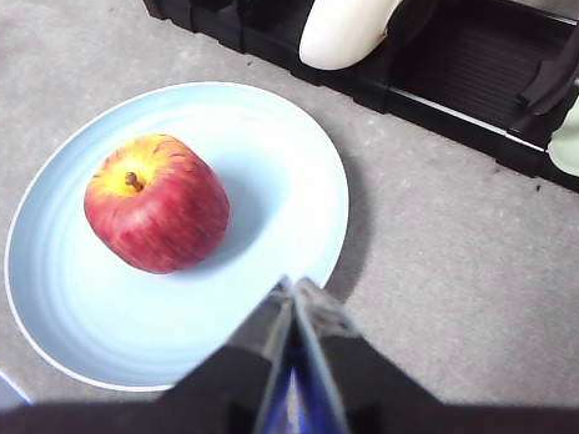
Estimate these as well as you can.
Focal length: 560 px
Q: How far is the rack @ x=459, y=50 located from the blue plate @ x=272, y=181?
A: I get 6.2 inches.
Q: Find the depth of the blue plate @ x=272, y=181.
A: Approximately 13.8 inches.
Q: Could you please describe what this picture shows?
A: A red and yellow apple sits on a light blue plate on a grey surface, with a black rack-like object behind it and the dark tips of a gripper at the bottom edge.
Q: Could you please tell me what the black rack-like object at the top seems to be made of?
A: Probably black plastic
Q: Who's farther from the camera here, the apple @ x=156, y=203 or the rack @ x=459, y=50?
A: the rack
